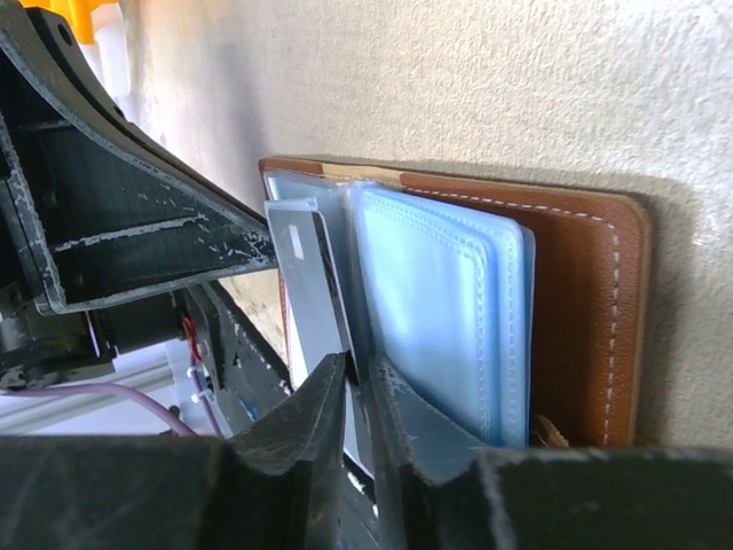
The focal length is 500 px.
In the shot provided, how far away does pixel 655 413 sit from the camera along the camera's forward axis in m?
0.081

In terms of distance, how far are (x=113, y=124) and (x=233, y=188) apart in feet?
0.258

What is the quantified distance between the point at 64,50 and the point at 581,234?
0.184m

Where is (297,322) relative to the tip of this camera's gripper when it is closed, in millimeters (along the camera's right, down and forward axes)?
(-22, -11, 36)

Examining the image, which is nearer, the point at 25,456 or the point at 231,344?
the point at 25,456

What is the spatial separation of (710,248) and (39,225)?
0.589 ft

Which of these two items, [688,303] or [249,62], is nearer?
[688,303]

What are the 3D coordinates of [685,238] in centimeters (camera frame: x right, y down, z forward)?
(4.5, -0.5, 7.0)

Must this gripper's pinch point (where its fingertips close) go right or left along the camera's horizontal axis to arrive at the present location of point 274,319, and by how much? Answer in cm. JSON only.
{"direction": "left", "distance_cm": 4.4}

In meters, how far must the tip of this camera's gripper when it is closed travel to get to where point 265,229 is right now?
0.070

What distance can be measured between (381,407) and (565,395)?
0.035 m

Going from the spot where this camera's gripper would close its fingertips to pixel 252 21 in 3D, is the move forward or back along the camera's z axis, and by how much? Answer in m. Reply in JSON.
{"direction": "forward", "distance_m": 0.031}

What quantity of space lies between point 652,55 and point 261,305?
224mm

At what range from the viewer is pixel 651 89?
0.069 meters

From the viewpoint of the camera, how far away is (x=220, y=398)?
413 mm

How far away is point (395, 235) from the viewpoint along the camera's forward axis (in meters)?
0.113

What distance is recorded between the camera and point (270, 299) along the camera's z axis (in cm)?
24.6

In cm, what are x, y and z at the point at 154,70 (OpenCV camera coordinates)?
(-14.8, -14.2, 34.4)

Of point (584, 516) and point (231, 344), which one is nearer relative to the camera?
point (584, 516)

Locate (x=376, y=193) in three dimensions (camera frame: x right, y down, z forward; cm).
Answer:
(0.2, -1.9, 11.8)

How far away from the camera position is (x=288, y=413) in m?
0.093

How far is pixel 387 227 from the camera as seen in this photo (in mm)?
116

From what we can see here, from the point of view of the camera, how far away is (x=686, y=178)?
0.068m

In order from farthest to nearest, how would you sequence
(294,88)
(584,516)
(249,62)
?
(249,62), (294,88), (584,516)

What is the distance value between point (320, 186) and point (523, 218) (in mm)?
75

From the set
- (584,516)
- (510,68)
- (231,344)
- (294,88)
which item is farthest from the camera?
(231,344)

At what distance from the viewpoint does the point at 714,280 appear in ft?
0.222
